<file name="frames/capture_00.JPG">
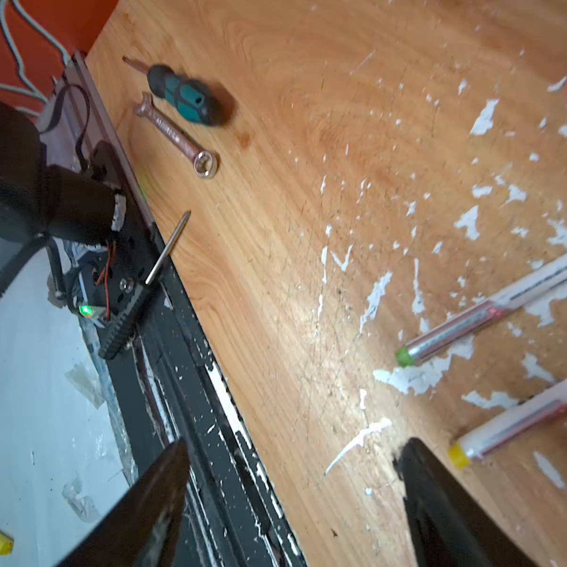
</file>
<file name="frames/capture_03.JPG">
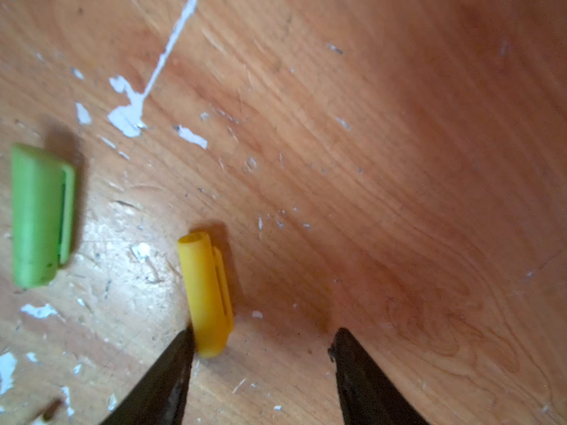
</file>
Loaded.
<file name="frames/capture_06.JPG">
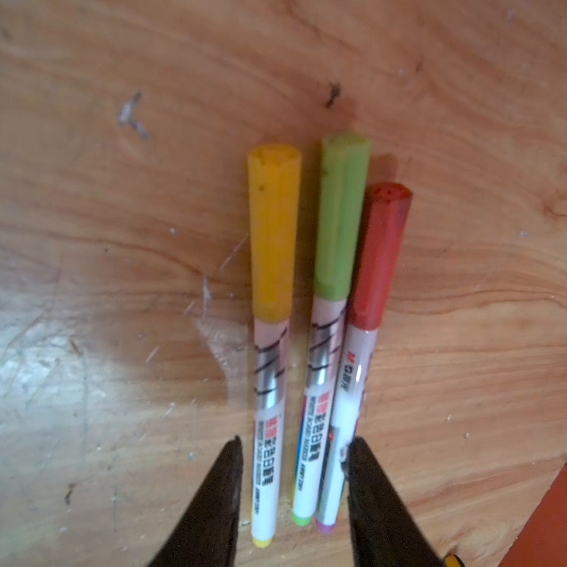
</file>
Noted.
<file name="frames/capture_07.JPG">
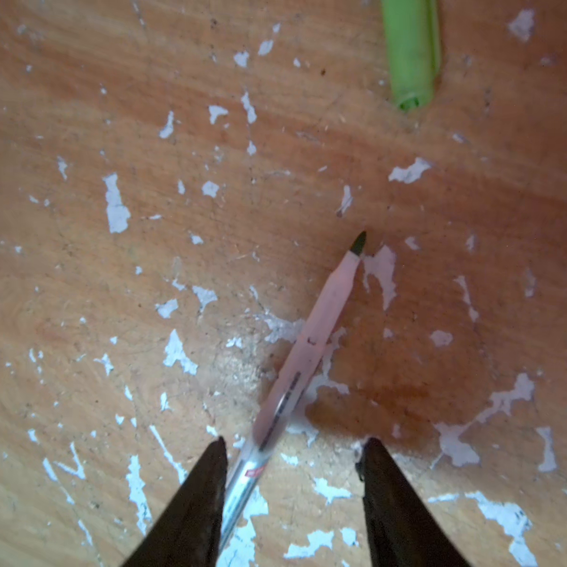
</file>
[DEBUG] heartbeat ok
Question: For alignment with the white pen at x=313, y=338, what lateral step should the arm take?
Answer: right: 0.7 centimeters

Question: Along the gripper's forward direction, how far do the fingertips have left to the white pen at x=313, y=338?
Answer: 2.5 centimeters

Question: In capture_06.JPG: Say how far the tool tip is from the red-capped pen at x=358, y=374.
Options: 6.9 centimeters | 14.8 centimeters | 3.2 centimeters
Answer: 3.2 centimeters

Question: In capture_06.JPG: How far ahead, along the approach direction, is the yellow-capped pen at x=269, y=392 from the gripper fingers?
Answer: 0.8 centimeters

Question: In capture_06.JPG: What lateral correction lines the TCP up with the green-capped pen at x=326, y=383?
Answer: right: 1.1 centimeters

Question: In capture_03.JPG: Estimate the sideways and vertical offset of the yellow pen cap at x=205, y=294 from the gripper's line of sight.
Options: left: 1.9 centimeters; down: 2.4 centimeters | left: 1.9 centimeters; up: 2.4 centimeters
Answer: left: 1.9 centimeters; up: 2.4 centimeters

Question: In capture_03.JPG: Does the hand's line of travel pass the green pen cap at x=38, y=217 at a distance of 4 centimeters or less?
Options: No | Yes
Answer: No

